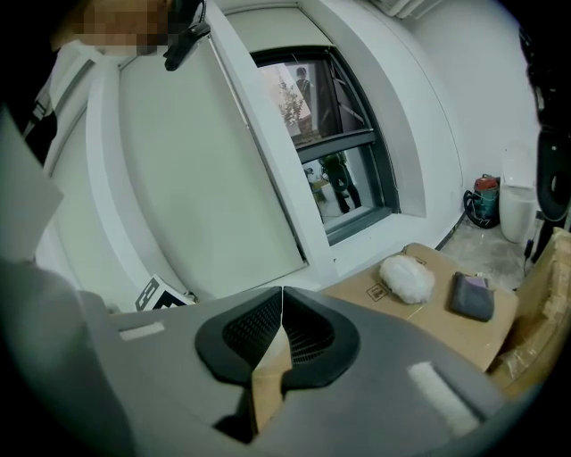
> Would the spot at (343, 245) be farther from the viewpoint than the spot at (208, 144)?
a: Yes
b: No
a
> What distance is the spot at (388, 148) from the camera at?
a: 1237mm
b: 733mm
b
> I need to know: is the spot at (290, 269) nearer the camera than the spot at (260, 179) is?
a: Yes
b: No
b
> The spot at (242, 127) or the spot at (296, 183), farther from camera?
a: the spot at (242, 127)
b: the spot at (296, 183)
a
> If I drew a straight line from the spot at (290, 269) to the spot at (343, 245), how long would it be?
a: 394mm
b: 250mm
a
